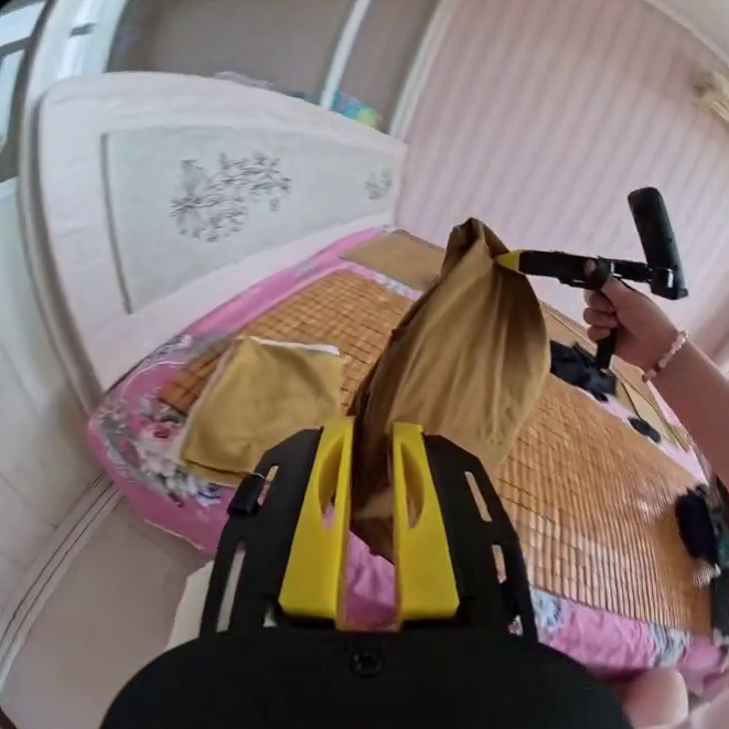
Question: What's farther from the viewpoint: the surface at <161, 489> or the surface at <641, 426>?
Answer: The surface at <641, 426> is farther.

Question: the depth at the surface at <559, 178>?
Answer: It's roughly 5.6 feet from the lens.

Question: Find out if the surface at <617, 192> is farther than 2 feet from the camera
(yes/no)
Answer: yes

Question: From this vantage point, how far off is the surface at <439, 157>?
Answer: I'd estimate 6.3 feet.

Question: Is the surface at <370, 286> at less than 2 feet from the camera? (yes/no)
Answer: no

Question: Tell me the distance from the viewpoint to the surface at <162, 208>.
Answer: The surface at <162, 208> sits about 1.8 feet away.

